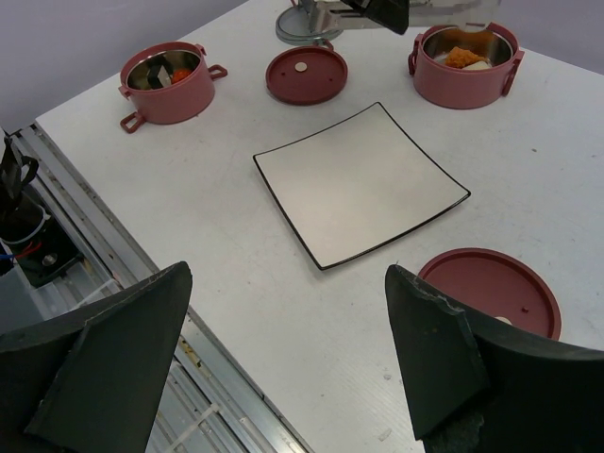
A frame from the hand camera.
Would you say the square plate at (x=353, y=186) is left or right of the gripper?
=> right
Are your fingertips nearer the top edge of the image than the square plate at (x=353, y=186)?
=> No.
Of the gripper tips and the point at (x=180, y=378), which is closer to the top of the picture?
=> The gripper tips.
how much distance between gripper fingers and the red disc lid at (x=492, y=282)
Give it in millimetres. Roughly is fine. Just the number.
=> 342
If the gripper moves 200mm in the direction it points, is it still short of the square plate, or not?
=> Yes.
